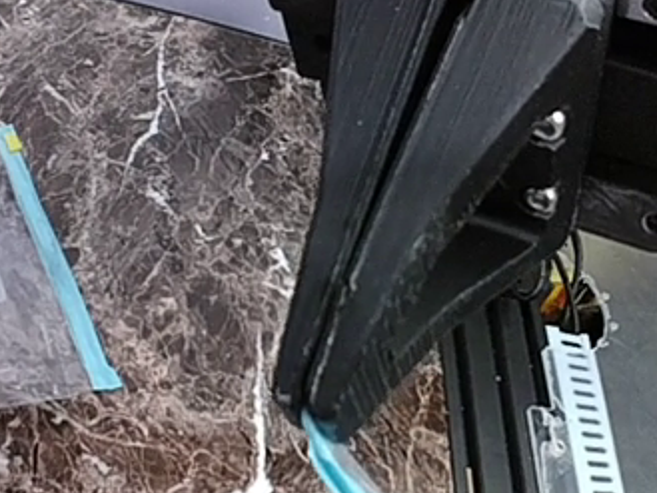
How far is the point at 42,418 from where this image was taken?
322mm

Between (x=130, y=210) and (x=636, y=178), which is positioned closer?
(x=636, y=178)

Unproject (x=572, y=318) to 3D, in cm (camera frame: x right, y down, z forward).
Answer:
(18.3, 5.4, 49.1)

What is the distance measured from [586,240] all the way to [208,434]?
1.217 feet

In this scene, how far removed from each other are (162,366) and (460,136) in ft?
0.976

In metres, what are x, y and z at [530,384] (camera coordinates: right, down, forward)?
(0.134, 0.092, 0.437)

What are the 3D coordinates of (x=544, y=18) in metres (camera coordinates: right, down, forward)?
(0.033, -0.036, 0.100)

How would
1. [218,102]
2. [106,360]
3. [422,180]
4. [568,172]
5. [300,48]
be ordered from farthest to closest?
[218,102] → [106,360] → [300,48] → [568,172] → [422,180]

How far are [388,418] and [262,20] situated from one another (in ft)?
1.452

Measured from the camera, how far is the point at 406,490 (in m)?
0.360

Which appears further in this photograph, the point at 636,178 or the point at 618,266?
the point at 618,266

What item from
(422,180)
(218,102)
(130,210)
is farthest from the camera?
(218,102)

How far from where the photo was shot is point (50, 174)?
0.425 m

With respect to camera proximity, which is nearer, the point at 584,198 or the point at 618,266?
the point at 584,198

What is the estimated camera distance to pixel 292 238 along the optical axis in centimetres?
45.6

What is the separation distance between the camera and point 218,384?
36.9 cm

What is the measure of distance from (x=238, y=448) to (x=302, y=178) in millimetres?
217

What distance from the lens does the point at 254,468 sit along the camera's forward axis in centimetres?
34.3

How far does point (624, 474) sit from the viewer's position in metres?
0.409

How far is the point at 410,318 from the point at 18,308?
0.982 feet

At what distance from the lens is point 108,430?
33.1cm

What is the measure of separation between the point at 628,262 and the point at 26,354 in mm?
482

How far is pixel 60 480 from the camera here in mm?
305
